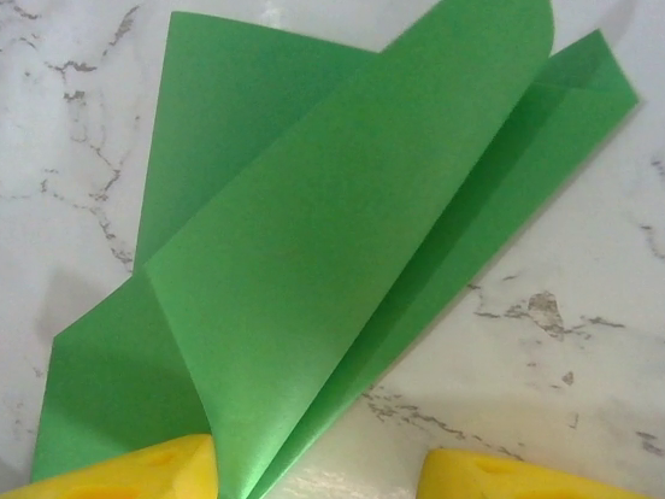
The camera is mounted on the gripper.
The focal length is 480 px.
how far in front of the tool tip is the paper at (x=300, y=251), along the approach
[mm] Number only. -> 8
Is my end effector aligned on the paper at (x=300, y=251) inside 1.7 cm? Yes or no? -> No
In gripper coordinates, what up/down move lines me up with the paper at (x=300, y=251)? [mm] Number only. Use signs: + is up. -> 41
